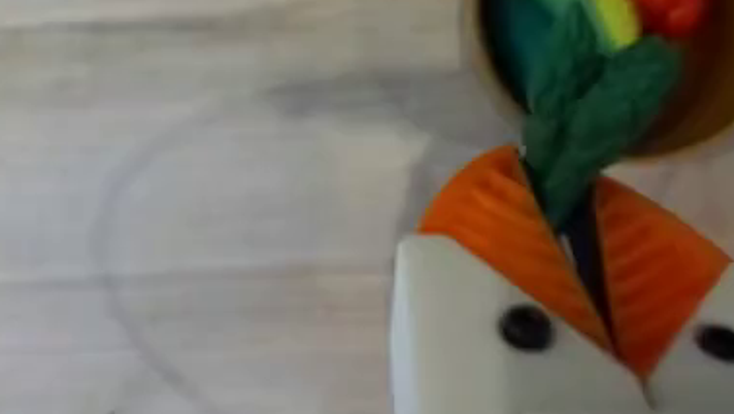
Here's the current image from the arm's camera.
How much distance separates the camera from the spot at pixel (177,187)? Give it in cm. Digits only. 39.6
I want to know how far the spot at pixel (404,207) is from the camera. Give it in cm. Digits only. 38.9
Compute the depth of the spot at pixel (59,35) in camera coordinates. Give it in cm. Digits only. 39.6
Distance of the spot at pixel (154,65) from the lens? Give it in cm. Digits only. 39.3
